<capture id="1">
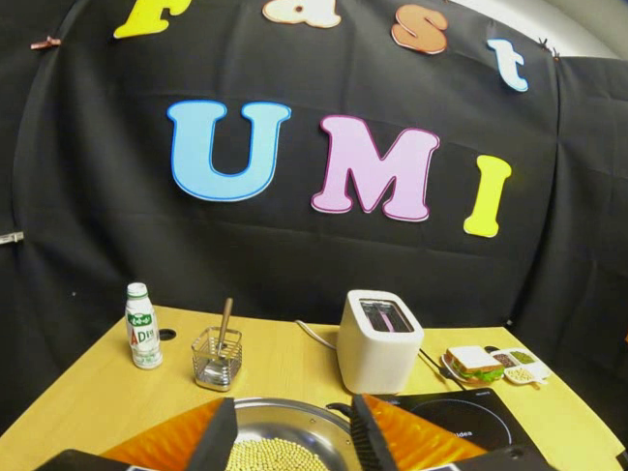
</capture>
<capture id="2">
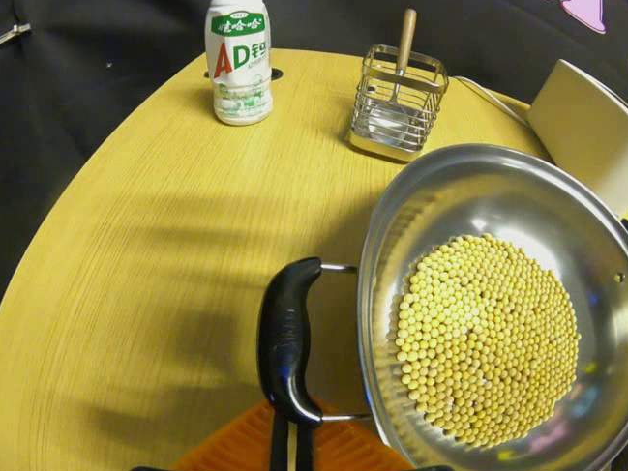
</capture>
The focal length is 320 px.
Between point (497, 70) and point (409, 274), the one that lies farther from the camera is point (497, 70).
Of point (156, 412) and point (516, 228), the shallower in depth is point (156, 412).
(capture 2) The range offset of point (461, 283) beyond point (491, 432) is 2.8 inches.
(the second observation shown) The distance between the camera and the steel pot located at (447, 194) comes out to 8.6 inches.
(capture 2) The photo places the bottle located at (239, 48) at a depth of 9.0 inches.
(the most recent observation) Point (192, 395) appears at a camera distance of 6.1 inches.
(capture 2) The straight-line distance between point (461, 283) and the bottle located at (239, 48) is 11.5 inches.
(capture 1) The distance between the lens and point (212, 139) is 31.2 inches.
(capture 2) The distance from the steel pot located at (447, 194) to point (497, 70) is 23.1 inches.
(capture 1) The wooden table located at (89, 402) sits 14.3 inches from the camera.
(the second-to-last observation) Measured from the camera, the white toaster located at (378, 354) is 19.5 inches away.
